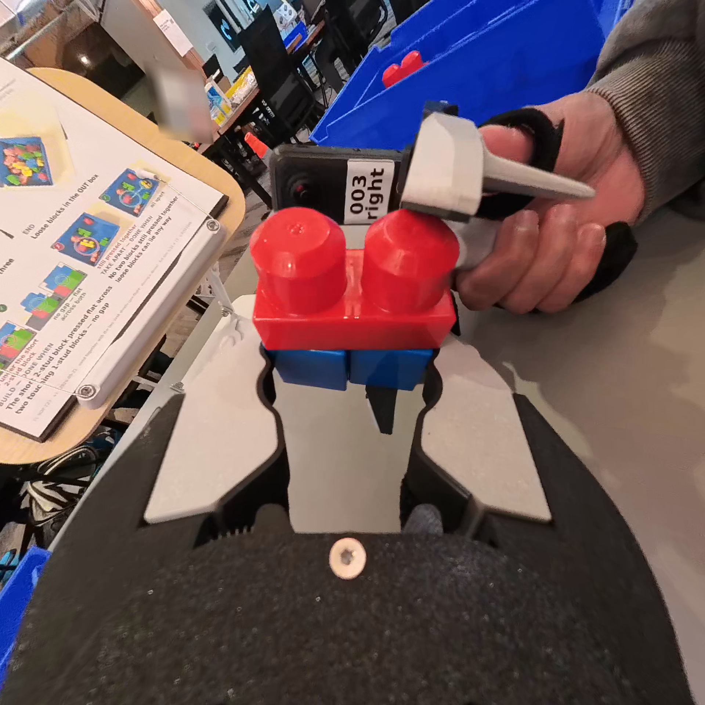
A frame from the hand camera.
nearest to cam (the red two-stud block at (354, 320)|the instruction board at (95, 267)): The red two-stud block.
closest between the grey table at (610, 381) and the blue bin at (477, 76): The grey table.
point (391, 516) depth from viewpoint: 0.19 metres.
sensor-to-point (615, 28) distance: 0.17 metres.
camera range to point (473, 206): 0.07 metres.
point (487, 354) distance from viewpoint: 0.21 metres.
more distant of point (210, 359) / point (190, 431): Point (210, 359).
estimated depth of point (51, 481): 1.44 metres.
